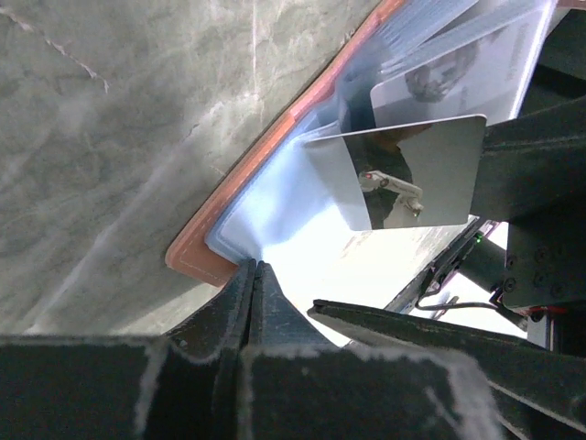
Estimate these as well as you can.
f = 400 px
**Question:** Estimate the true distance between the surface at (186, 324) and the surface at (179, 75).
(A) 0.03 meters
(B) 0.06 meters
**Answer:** (B)

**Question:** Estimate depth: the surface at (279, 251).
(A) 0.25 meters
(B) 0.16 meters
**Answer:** (B)

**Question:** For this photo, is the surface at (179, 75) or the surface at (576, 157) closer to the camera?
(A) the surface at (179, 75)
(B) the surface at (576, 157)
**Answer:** (A)

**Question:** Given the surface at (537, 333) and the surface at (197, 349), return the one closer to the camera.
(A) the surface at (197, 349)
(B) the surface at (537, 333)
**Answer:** (A)

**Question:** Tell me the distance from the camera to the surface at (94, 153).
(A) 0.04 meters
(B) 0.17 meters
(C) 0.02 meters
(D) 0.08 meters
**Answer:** (D)

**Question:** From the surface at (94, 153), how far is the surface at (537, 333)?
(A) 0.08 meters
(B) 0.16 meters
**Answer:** (B)

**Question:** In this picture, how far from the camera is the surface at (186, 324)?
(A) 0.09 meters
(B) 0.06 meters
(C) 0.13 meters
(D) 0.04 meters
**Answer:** (A)

